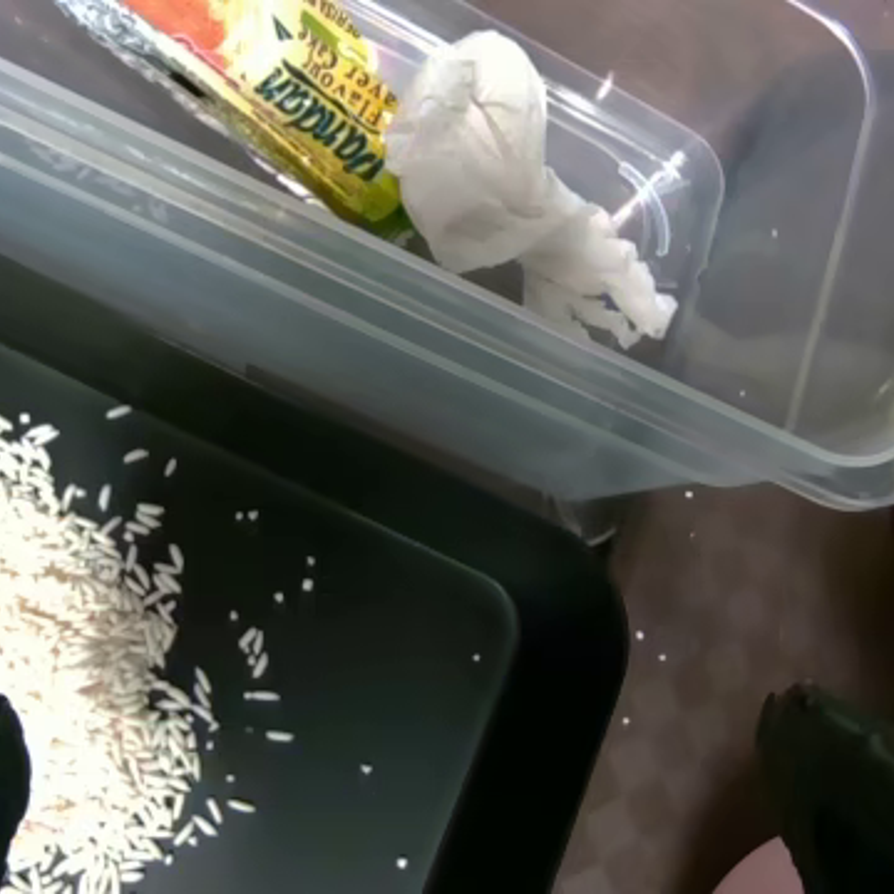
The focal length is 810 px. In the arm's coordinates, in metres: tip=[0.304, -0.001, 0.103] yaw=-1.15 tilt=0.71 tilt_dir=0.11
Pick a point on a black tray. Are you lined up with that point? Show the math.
Black tray: pixel (450, 582)
Where the gripper would land, going straight down: (268, 673)
Offset right in the image ≈ 0.048 m
Offset up in the image ≈ 0.024 m
Image right, in the arm's axes = (cos(yaw), sin(yaw)) = (cos(-1.15), sin(-1.15)) = (0.408, -0.913)
Image up, in the arm's axes = (-sin(yaw), cos(yaw)) = (0.913, 0.408)
Move = offset right × image right + offset up × image up = 0.048 × (0.408, -0.913) + 0.024 × (0.913, 0.408) = (0.041, -0.034) m
Target = tip + move = (0.304, -0.001) + (0.041, -0.034) = (0.345, -0.035) m
Length of the move = √(0.041² + (-0.034)²) = 0.053 m
Lined up (within 0.02 m)? 0.053 ≥ 0.02, so no
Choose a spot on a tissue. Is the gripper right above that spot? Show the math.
Tissue: pixel (490, 202)
Where the gripper would land, going straight down: (268, 673)
Offset right in the image ≈ 0.041 m
Offset up in the image ≈ 0.108 m
Image right, in the arm's axes = (cos(yaw), sin(yaw)) = (cos(-1.15), sin(-1.15)) = (0.408, -0.913)
Image up, in the arm's axes = (-sin(yaw), cos(yaw)) = (0.913, 0.408)
Move = offset right × image right + offset up × image up = 0.041 × (0.408, -0.913) + 0.108 × (0.913, 0.408) = (0.115, 0.007) m
Target = tip + move = (0.304, -0.001) + (0.115, 0.007) = (0.419, 0.006) m
Length of the move = √(0.115² + 0.007²) = 0.115 m
Lined up (within 0.02 m)? 0.115 ≥ 0.02, so no
